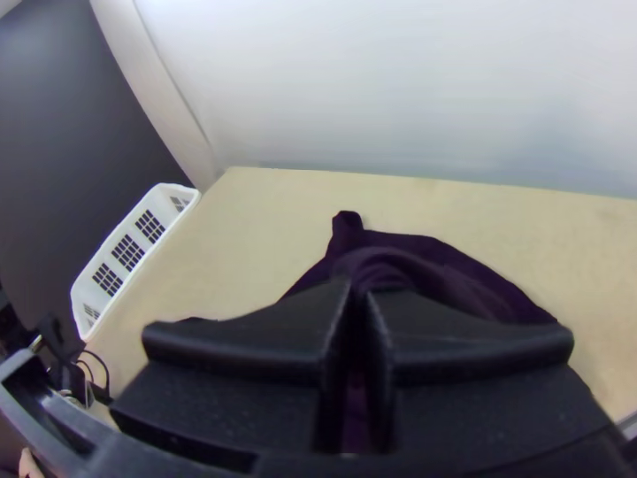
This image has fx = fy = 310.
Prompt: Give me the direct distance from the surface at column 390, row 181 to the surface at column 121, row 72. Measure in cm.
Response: Around 158.4 centimeters.

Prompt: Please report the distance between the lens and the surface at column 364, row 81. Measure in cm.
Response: It's about 53.6 centimeters away.

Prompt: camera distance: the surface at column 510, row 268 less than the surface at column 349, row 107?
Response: Yes

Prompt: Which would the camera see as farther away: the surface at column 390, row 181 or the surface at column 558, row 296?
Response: The farther one is the surface at column 390, row 181.

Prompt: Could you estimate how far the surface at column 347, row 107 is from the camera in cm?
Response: The camera is 61.6 centimeters from the surface at column 347, row 107.

